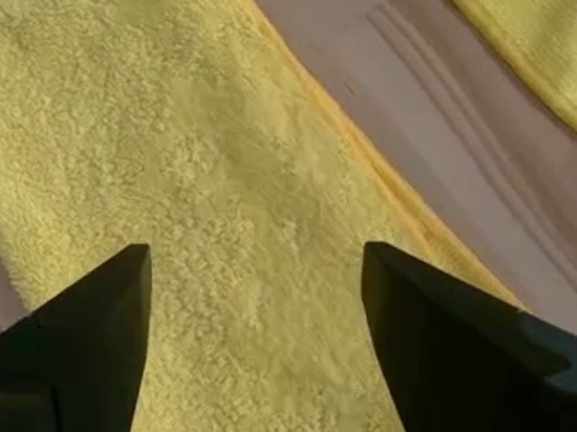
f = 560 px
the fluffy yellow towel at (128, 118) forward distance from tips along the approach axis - 0.140 meters
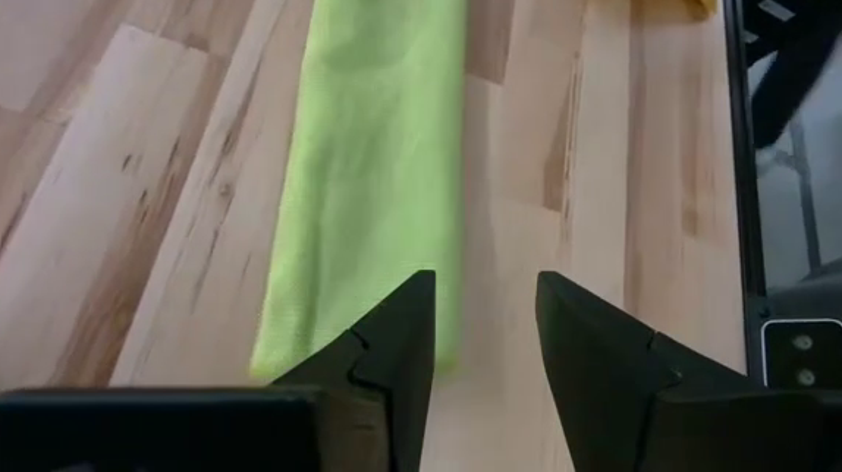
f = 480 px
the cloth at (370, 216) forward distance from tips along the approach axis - 0.104 meters
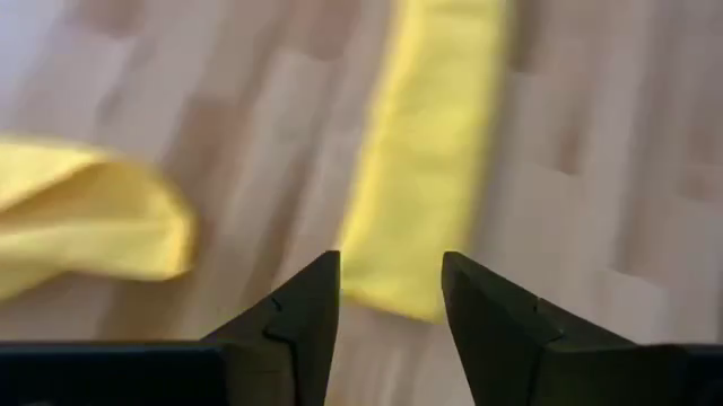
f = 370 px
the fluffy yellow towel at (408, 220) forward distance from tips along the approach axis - 0.109 meters
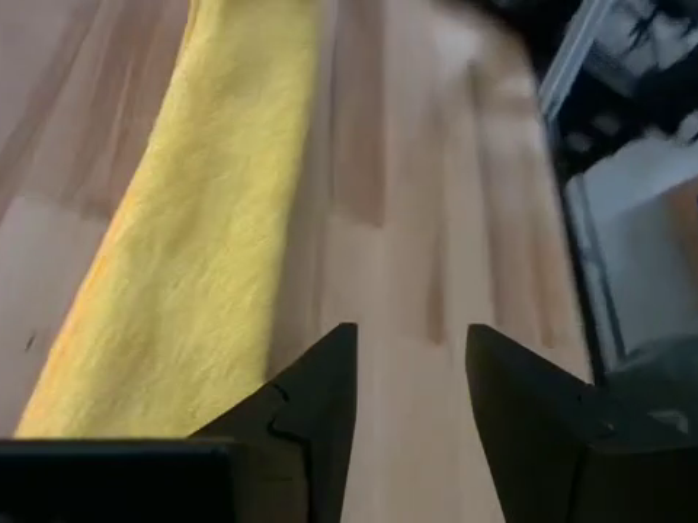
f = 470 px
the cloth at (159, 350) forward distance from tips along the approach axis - 0.064 meters
